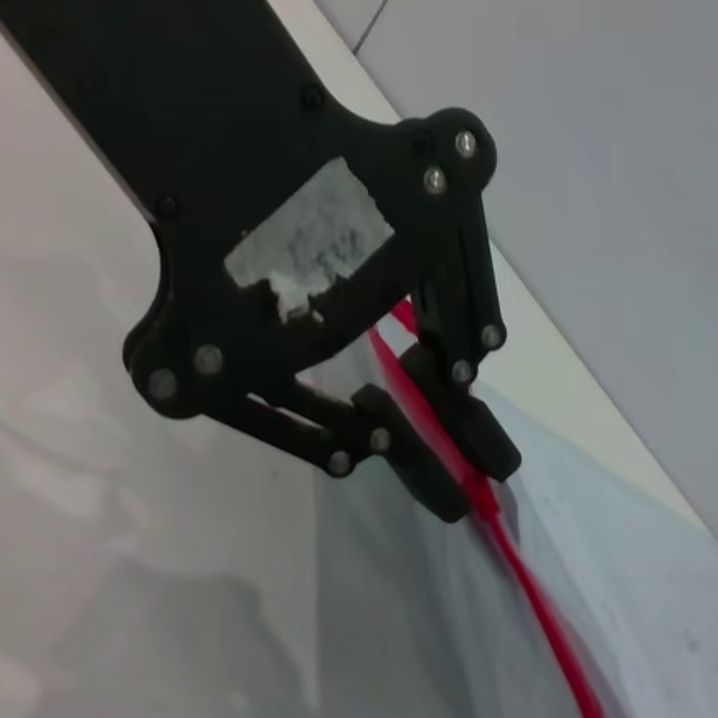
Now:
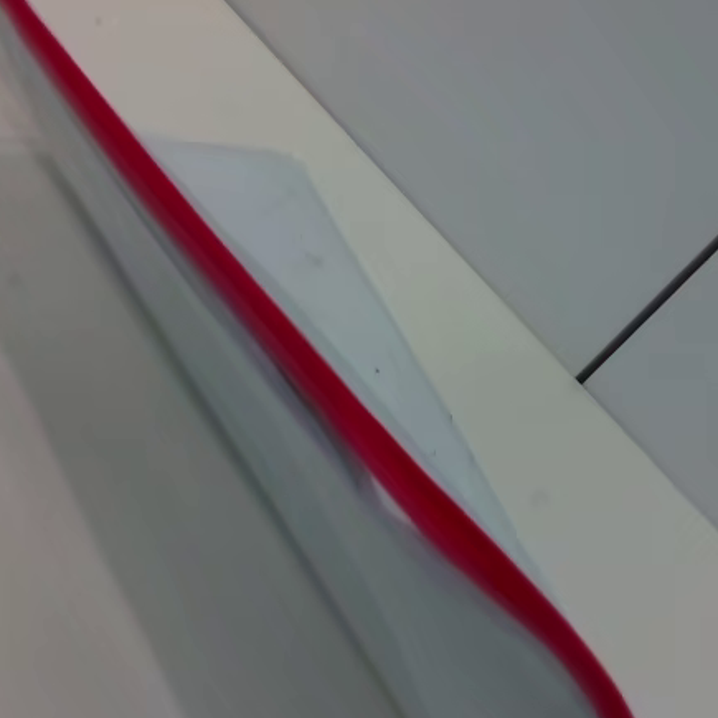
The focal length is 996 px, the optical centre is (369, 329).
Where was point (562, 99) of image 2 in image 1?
out of view
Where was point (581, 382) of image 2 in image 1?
out of view
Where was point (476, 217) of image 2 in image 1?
[690, 448]
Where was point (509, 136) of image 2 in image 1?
out of view
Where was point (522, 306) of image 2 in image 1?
out of view
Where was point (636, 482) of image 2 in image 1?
out of view
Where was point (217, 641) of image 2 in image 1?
out of view
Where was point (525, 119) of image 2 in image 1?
out of view
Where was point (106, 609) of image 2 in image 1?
out of view
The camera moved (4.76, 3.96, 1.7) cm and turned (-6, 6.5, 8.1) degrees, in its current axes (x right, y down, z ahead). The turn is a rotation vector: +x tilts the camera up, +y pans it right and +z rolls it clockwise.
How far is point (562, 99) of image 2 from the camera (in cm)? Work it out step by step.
Same point in image 1: out of view, so can't triangulate
Depth ≈ 40.6 cm
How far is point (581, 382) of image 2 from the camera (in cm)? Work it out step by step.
Same point in image 1: out of view, so can't triangulate
Depth ≈ 43.9 cm
